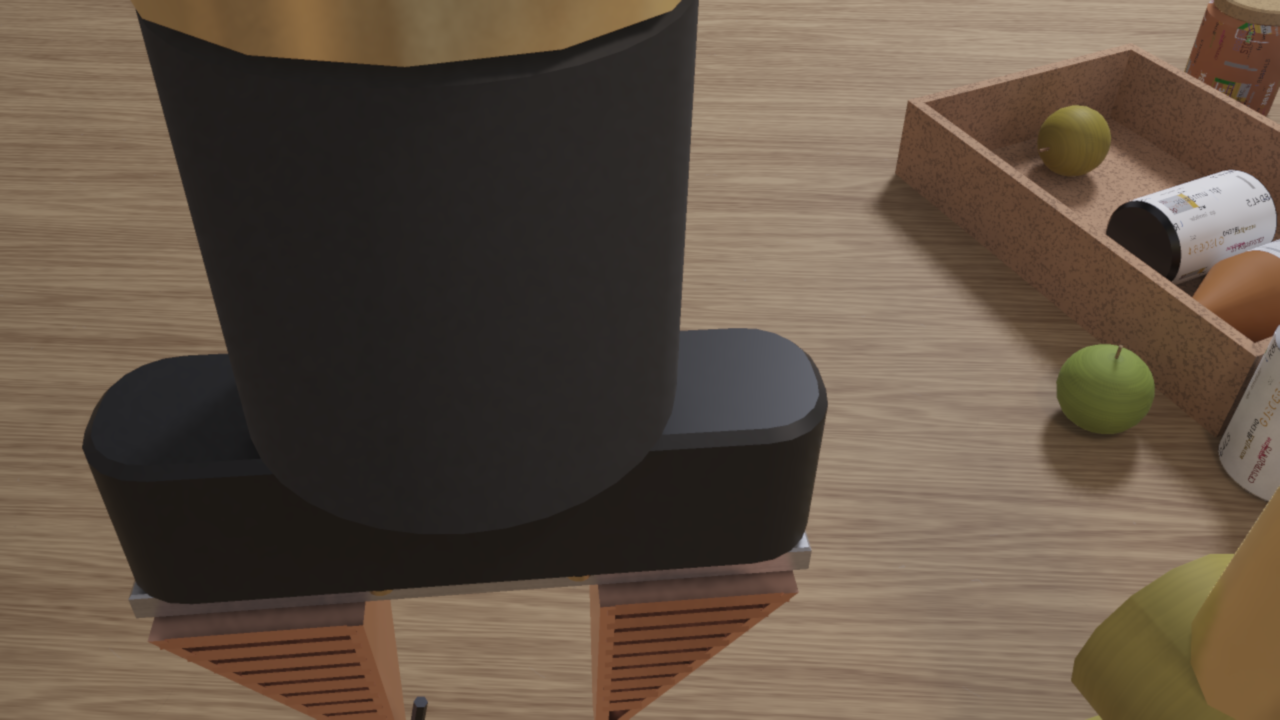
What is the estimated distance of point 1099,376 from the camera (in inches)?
28.84

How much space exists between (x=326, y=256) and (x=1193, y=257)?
0.85 metres

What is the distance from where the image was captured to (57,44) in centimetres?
122.2

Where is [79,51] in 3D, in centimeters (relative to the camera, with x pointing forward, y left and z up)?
(120.9, 61.7, 33.9)

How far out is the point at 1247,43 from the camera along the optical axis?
1.03 metres

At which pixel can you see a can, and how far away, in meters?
[1195,224], 0.836 meters

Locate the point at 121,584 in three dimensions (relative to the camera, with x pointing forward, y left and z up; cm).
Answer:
(67.1, 31.6, -13.7)

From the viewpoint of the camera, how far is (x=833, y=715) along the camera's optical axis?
604 mm

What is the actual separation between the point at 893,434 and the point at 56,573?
54.9cm

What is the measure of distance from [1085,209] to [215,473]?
3.074 ft

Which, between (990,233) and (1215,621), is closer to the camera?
(1215,621)

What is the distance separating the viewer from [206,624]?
7.41 inches

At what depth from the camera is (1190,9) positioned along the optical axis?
4.222ft

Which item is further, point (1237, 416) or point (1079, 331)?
point (1079, 331)

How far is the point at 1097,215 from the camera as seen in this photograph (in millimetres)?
963

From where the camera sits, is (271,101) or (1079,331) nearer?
(271,101)

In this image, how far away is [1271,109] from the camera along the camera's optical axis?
110.9 centimetres

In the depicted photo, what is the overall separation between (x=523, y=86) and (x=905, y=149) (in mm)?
931
